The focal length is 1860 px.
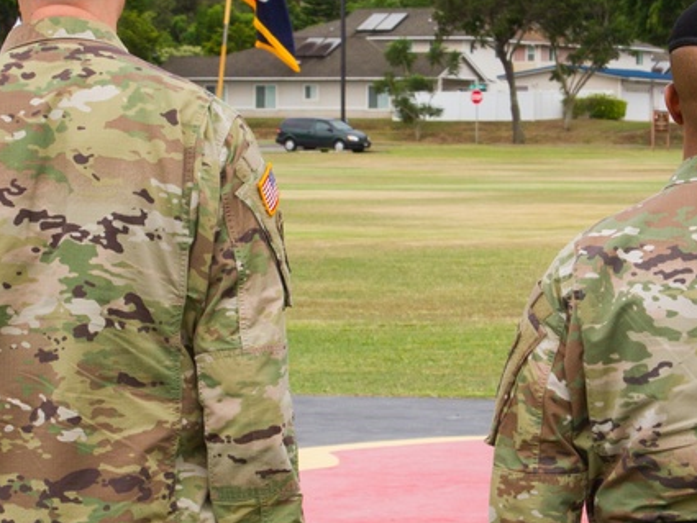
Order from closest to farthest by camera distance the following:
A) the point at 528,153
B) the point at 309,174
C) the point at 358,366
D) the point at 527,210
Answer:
the point at 358,366 < the point at 527,210 < the point at 309,174 < the point at 528,153

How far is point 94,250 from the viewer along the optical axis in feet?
11.4

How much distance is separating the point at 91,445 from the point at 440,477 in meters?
7.40

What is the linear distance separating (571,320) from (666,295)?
0.18 metres

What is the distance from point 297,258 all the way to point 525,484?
25497mm

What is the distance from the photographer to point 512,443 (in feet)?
11.5

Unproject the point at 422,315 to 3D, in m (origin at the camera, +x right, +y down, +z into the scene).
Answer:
(0.83, 0.61, 21.02)

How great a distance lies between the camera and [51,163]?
3512 millimetres

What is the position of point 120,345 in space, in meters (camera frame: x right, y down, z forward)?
(-0.42, 0.15, 3.46)

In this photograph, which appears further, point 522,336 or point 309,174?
point 309,174

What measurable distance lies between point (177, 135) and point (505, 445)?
854 millimetres

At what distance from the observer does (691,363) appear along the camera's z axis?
11.2 ft

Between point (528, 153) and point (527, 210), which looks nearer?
point (527, 210)

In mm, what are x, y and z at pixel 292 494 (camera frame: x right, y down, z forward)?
(-105, 439, 3527)

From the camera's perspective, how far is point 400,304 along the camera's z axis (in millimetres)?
22225

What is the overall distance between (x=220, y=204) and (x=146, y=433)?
45cm

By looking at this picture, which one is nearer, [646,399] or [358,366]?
[646,399]

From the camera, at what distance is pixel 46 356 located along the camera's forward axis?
11.3 feet

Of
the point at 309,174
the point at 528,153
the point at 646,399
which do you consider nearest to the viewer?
the point at 646,399

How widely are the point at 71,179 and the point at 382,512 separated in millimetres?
6462

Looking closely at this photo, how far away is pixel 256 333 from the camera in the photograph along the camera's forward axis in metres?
3.50

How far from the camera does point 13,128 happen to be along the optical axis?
139 inches

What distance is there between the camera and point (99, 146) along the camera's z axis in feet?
11.5
